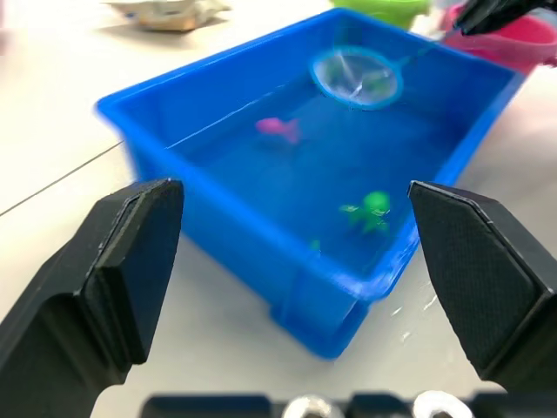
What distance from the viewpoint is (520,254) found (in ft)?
0.196

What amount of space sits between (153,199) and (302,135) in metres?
0.241

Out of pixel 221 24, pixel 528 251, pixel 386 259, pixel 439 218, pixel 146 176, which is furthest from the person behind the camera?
pixel 221 24

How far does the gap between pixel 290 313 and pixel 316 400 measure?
0.137 meters

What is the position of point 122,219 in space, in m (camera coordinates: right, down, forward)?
(-0.030, 0.003, 0.066)

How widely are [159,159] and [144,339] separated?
0.123 m

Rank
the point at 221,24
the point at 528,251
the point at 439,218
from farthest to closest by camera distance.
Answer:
the point at 221,24 → the point at 439,218 → the point at 528,251

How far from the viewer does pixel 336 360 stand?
191mm

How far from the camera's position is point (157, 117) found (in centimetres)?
22.9

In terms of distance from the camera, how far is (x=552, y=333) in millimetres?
56

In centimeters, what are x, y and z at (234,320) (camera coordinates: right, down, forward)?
(-2.5, 6.7, 19.9)

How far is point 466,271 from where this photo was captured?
72 mm

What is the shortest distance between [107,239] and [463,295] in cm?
7.3

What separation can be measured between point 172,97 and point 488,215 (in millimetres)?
213

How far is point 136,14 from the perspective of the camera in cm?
43.4

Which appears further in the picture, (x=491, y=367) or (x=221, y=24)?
(x=221, y=24)

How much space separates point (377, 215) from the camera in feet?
0.762

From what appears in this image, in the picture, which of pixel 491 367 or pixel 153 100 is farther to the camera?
pixel 153 100

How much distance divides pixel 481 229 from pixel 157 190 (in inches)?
2.71

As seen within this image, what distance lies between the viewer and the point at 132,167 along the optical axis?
0.722 feet

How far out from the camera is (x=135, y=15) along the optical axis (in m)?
0.435

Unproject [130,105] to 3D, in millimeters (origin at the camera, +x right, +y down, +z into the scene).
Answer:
(-90, -62, 209)

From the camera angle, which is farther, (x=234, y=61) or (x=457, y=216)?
(x=234, y=61)
